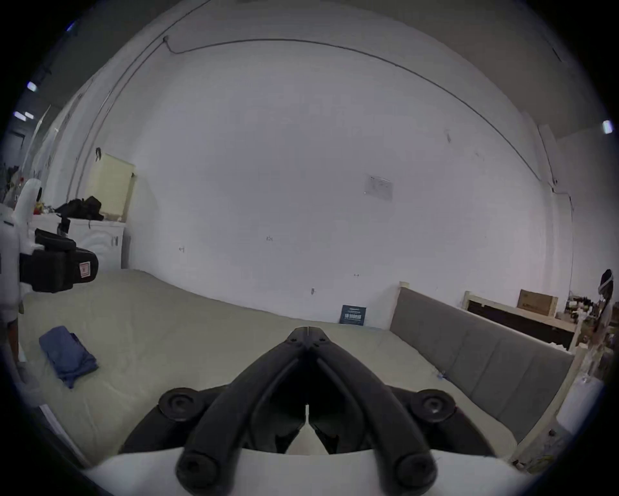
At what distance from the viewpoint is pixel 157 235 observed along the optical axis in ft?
3.556

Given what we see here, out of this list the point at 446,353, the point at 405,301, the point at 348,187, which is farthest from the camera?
the point at 348,187

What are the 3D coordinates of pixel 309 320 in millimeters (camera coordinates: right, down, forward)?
(3, 457, 1103)

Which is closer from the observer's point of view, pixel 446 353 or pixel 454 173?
pixel 446 353

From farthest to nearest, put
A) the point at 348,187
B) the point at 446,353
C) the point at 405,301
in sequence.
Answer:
the point at 348,187 > the point at 405,301 > the point at 446,353

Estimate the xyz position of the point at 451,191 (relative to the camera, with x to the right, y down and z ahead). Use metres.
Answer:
(1.253, -0.506, 1.252)

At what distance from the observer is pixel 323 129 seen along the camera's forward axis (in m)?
1.159

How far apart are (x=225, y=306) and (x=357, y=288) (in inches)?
34.01

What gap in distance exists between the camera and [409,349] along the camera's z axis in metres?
0.757

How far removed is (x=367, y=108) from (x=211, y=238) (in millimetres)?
1575

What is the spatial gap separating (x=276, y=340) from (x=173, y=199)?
1210 millimetres

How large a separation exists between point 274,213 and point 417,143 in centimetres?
131.9

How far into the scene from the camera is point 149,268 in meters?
1.076

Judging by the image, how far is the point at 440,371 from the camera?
1.712 ft

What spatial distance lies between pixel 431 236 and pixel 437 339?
2.848ft

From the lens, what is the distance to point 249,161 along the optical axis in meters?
1.121

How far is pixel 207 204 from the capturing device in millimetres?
1108

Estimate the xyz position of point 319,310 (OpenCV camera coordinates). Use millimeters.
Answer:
(69, 410, 1174)

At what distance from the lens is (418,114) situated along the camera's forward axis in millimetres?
1225

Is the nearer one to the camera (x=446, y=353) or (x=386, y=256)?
(x=446, y=353)

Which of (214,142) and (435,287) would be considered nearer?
(214,142)

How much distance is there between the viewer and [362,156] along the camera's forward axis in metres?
1.185

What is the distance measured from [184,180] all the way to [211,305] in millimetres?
914
